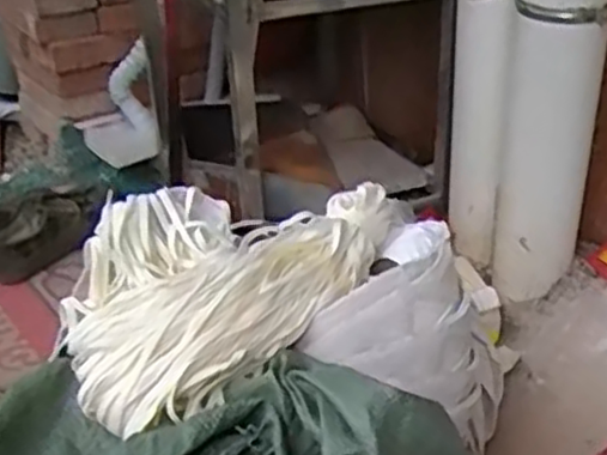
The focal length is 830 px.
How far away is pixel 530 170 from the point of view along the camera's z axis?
1.046m

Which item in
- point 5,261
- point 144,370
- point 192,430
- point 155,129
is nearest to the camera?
point 192,430

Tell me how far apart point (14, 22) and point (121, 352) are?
0.996m

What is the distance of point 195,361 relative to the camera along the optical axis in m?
0.710

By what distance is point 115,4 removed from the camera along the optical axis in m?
1.517

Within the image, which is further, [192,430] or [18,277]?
[18,277]

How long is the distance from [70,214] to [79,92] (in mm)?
289

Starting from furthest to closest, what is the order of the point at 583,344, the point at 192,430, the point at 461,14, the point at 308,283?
1. the point at 461,14
2. the point at 583,344
3. the point at 308,283
4. the point at 192,430

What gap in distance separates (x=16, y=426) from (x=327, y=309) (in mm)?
279

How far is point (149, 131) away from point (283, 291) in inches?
32.43

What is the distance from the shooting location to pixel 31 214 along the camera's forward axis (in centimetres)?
137.3

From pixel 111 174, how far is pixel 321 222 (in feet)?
2.590

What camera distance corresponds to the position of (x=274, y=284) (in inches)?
30.14

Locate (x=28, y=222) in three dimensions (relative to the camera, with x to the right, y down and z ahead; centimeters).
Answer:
(-43.6, -0.7, 136.6)

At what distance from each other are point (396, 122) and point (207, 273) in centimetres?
85.7

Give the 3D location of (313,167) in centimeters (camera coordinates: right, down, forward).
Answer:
(1.6, -9.7, 135.7)

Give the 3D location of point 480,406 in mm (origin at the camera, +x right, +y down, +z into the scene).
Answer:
(190, 192, 873)

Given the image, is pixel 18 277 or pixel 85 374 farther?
pixel 18 277

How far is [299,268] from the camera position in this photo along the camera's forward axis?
802 millimetres

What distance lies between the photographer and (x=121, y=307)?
29.73 inches

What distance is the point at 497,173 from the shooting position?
1.139 metres

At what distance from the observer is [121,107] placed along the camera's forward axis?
1.483 metres

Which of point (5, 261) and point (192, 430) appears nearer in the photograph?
point (192, 430)
